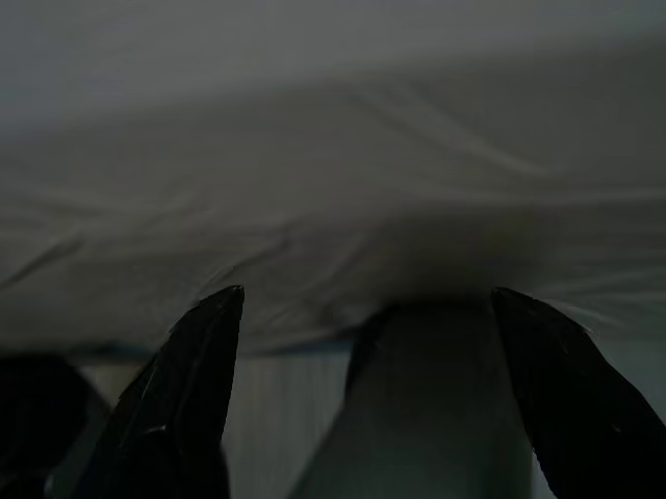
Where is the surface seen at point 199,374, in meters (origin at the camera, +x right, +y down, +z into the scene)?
(-0.024, 0.024, 0.077)

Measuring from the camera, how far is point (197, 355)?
79 millimetres

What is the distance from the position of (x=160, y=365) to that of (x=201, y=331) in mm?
11

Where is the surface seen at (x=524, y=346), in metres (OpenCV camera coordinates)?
(0.042, 0.022, 0.092)

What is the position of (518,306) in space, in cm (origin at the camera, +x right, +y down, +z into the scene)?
(4.2, 1.4, 9.5)

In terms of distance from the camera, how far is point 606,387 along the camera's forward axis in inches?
2.78

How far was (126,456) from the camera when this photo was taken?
63mm

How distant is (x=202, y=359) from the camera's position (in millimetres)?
79

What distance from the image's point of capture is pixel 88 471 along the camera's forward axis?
0.063 metres

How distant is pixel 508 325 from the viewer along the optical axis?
0.323 feet

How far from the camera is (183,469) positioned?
0.069 m

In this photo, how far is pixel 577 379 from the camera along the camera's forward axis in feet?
0.245

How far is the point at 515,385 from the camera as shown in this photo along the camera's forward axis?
94 millimetres
